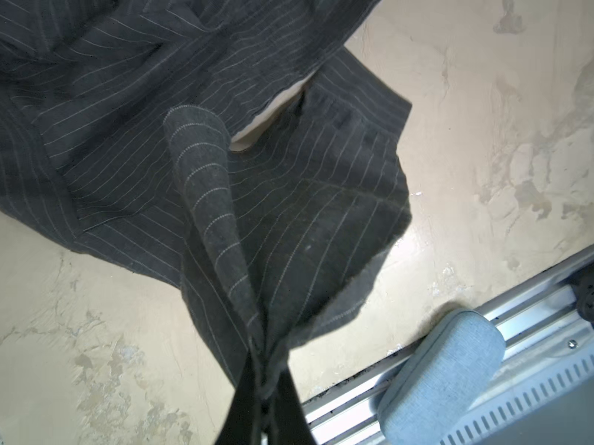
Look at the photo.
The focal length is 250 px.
please estimate depth for the spot at (441, 133)
(Unit: mm) Reply in plain English.
=> The camera is separated from the spot at (441, 133) by 289 mm.
Of the spot at (289, 53) and the spot at (474, 352), which sits deeper in the scene? Reply in plain English.
=> Of the spot at (289, 53) and the spot at (474, 352), the one farther from the camera is the spot at (474, 352).
how far is the spot at (436, 223) from the spot at (103, 56) in real life
(Unit: mm) Reply in plain English.
=> The segment joining the spot at (103, 56) and the spot at (436, 223) has a length of 375 mm.
Check the photo: how much farther is the spot at (436, 223) than the spot at (103, 56) (mm)? Reply in plain English.
=> In this image, the spot at (436, 223) is behind the spot at (103, 56) by roughly 92 mm.
How far is it from the spot at (474, 352) over to the spot at (61, 224) (mm)? Reply in plain English.
=> From the spot at (474, 352) to the spot at (61, 224) it is 433 mm.
Give me the depth of the spot at (61, 224). (Unit: mm) Reply in plain English.
=> As far as I can tell, the spot at (61, 224) is 211 mm from the camera.
Where along the depth axis is the spot at (153, 405), counting from the camera (mm)? Reply in plain English.
=> The range from the camera to the spot at (153, 405) is 270 mm.
